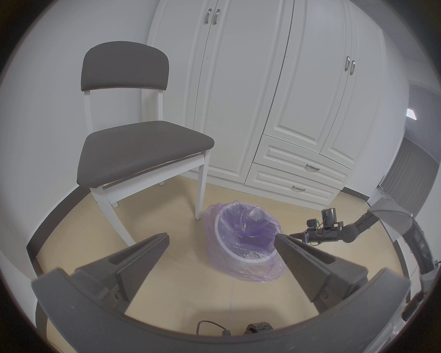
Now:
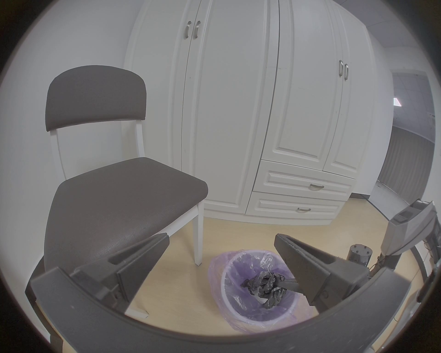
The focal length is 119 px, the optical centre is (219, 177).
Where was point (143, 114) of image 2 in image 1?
[165, 85]
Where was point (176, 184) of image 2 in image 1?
[190, 136]
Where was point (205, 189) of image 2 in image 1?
[211, 142]
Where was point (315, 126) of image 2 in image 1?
[315, 112]
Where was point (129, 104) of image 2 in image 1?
[154, 76]
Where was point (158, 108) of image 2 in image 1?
[177, 81]
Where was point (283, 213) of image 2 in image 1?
[278, 189]
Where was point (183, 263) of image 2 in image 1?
[184, 216]
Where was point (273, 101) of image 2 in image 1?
[278, 84]
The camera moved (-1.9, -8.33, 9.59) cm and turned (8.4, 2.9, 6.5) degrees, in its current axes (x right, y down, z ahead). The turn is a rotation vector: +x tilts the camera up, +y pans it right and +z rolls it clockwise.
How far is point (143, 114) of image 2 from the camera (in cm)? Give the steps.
Match in image 1: (165, 85)
Lens distortion: too large to triangulate
Depth by eye ≈ 40.0 cm
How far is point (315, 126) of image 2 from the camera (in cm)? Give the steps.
Match in image 1: (315, 112)
Lens distortion: too large to triangulate
Depth by eye ≈ 47.0 cm
